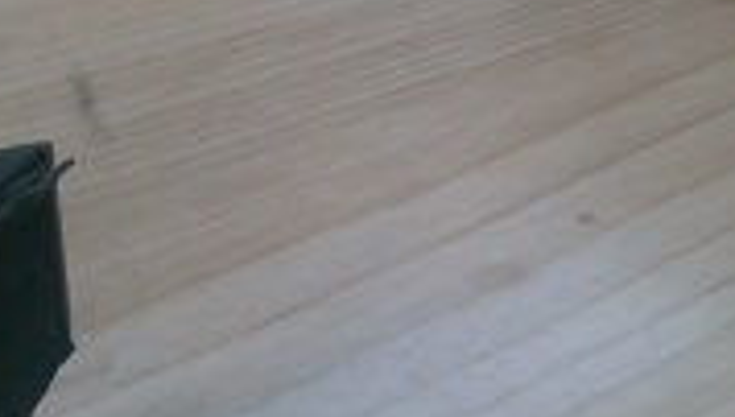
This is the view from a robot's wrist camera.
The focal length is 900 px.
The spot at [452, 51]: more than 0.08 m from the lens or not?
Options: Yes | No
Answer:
Yes
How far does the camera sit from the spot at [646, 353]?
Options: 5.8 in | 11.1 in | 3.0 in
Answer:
5.8 in
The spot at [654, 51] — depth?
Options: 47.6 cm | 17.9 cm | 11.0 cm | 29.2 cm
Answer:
17.9 cm
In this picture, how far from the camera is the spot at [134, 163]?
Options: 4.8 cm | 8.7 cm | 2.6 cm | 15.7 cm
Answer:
15.7 cm
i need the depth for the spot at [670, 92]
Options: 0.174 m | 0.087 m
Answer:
0.174 m
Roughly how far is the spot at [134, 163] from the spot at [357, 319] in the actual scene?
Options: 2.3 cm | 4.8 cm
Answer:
4.8 cm
